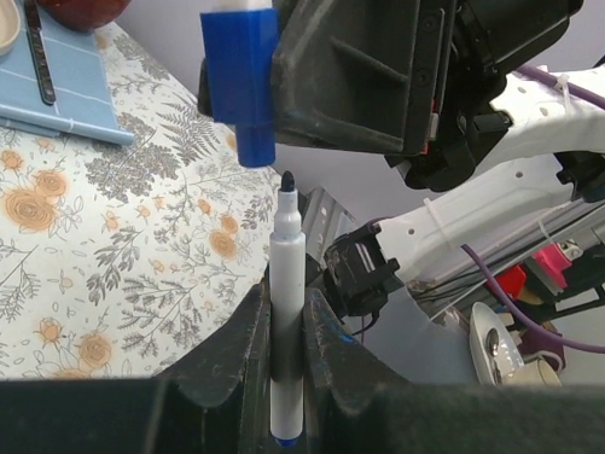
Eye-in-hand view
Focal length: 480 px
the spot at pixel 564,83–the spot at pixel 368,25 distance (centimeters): 26.8
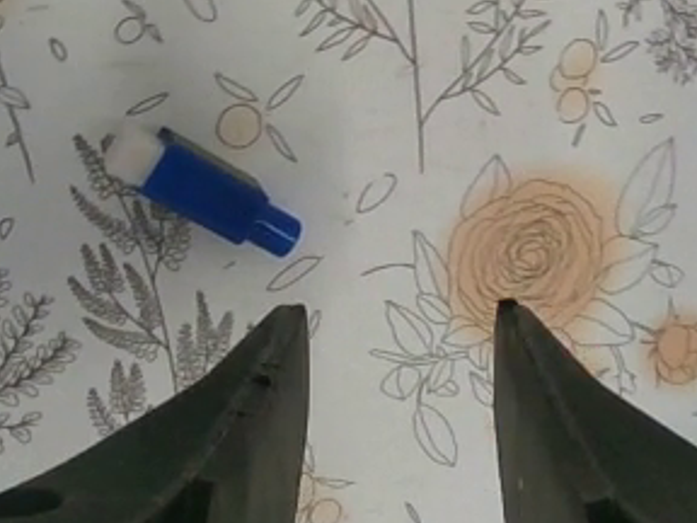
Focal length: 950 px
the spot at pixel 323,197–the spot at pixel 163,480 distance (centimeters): 12.5
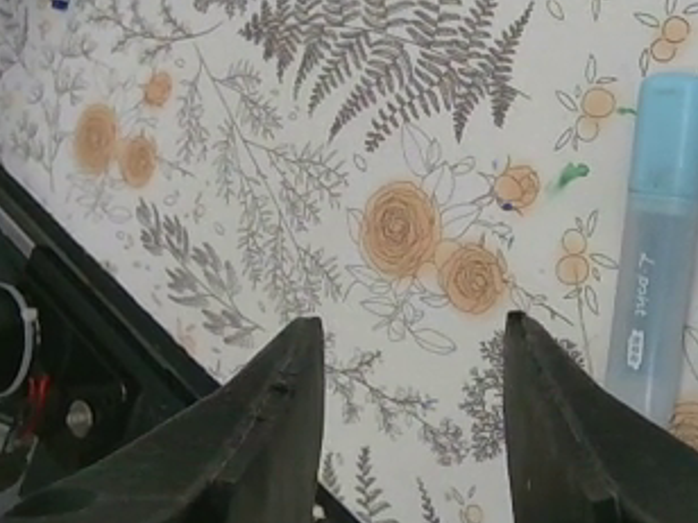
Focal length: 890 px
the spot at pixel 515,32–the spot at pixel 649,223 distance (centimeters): 9.8
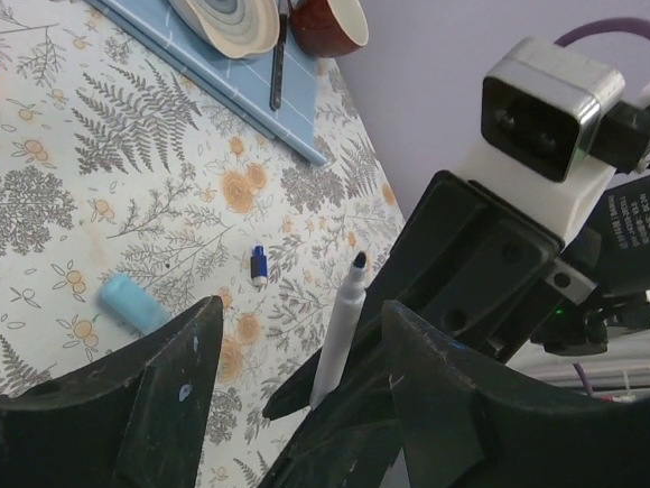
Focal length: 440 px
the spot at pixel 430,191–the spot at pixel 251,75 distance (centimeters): 40.1
